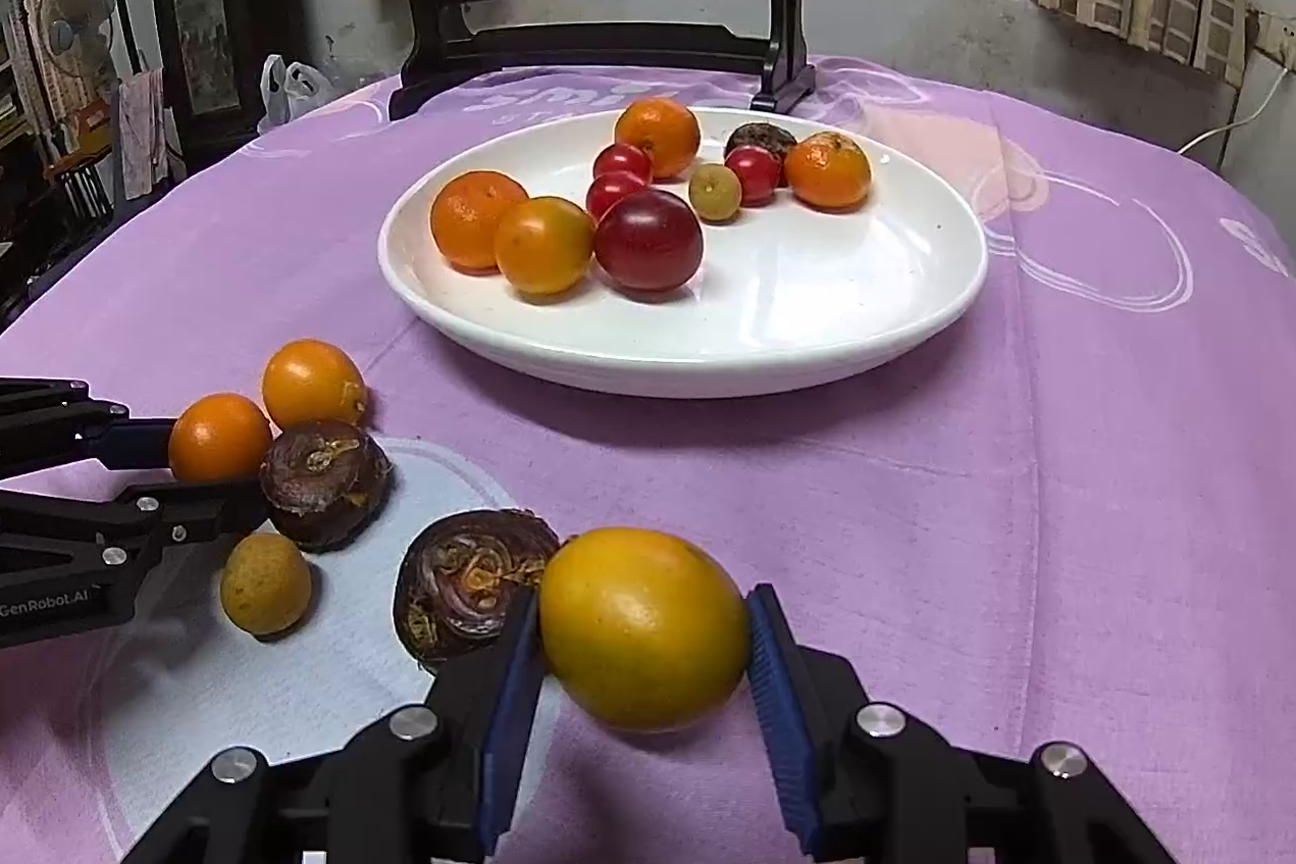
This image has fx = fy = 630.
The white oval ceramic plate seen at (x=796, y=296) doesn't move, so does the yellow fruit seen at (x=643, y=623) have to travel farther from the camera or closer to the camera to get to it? farther
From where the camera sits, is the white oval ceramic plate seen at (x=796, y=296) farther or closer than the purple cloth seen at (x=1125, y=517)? farther
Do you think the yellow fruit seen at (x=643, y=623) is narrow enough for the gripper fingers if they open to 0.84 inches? no
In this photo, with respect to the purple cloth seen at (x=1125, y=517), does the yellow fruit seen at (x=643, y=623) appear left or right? left
